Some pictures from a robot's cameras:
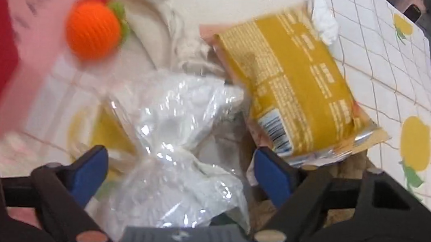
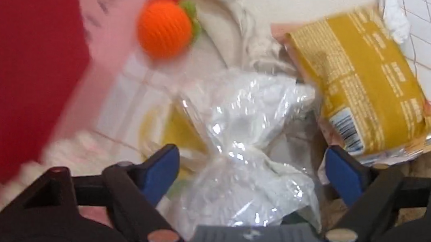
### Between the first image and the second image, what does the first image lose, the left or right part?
left

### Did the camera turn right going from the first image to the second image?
no

